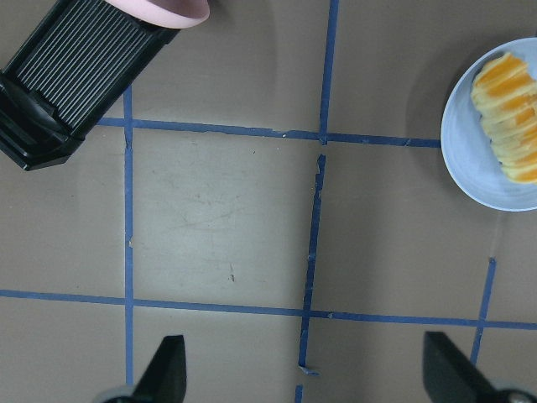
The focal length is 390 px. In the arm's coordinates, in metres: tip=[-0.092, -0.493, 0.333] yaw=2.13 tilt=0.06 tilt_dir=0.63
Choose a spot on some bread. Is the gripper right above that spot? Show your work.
Bread: pixel (504, 88)
Going straight down, the gripper lands at: (281, 202)
Offset right in the image ≈ 0.245 m
Offset up in the image ≈ 0.130 m
Image right, in the arm's axes = (cos(yaw), sin(yaw)) = (cos(2.13), sin(2.13)) = (-0.531, 0.848)
Image up, in the arm's axes = (-sin(yaw), cos(yaw)) = (-0.848, -0.531)
Move = offset right * image right + offset up * image up = 0.245 * (-0.531, 0.848) + 0.130 * (-0.848, -0.531) = (-0.240, 0.139) m
Target = tip + move = (-0.092, -0.493) + (-0.240, 0.139) = (-0.332, -0.354) m
Distance to move = sqrt((-0.240)^2 + 0.139^2) = 0.277 m
Lined up (within 0.02 m)? 0.277 >= 0.02, so no
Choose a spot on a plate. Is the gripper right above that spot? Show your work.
Plate: pixel (472, 164)
Going straight down, the gripper lands at: (281, 202)
Offset right in the image ≈ 0.238 m
Offset up in the image ≈ 0.045 m
Image right, in the arm's axes = (cos(yaw), sin(yaw)) = (cos(2.13), sin(2.13)) = (-0.531, 0.848)
Image up, in the arm's axes = (-sin(yaw), cos(yaw)) = (-0.848, -0.531)
Move = offset right * image right + offset up * image up = 0.238 * (-0.531, 0.848) + 0.045 * (-0.848, -0.531) = (-0.165, 0.178) m
Target = tip + move = (-0.092, -0.493) + (-0.165, 0.178) = (-0.257, -0.315) m
Distance to move = sqrt((-0.165)^2 + 0.178^2) = 0.243 m
Lined up (within 0.02 m)? 0.243 >= 0.02, so no
